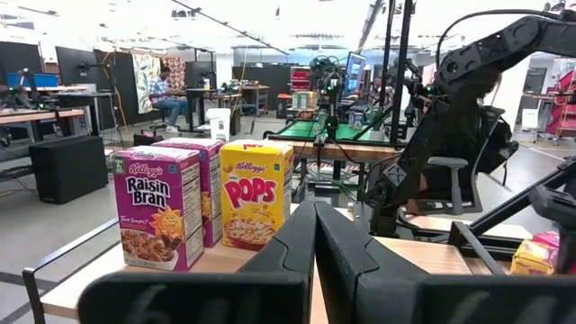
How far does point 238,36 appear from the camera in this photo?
4.814m

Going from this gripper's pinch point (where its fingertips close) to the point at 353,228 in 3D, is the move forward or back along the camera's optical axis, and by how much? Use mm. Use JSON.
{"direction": "back", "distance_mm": 29}

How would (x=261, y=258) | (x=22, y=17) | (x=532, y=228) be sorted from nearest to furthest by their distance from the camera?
(x=261, y=258), (x=532, y=228), (x=22, y=17)

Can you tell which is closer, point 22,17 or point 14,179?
point 14,179

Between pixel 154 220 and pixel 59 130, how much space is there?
4.064 m

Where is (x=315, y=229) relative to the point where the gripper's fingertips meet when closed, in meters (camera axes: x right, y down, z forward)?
(-0.003, -0.001, -0.027)

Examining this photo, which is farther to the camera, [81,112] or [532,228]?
[81,112]

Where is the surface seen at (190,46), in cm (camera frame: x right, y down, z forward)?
(-166.3, -196.5, 483.1)

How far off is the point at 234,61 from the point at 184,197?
199.64 inches

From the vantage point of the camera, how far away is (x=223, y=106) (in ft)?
16.973

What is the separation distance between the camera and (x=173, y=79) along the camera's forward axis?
15.817 ft

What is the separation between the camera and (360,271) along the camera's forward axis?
5.9cm

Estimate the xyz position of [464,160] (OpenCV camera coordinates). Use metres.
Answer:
(0.933, -0.020, 1.546)

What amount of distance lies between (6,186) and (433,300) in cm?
430.5

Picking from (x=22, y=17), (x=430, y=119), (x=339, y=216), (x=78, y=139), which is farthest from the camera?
(x=22, y=17)

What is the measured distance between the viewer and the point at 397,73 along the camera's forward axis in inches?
61.72

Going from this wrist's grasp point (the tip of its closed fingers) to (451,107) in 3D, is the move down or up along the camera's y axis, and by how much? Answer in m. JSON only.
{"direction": "up", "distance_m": 0.115}

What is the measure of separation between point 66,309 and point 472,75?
0.579 m

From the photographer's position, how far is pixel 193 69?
15.883ft

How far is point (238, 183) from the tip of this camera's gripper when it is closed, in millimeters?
224

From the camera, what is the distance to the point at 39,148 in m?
2.710

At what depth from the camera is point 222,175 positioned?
32.6 centimetres

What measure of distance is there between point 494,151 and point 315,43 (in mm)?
3703

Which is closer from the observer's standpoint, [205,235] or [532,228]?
[205,235]

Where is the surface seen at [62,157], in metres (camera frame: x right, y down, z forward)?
(-2.204, -0.062, 2.792)

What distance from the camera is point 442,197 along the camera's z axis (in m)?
1.532

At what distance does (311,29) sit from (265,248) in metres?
5.165
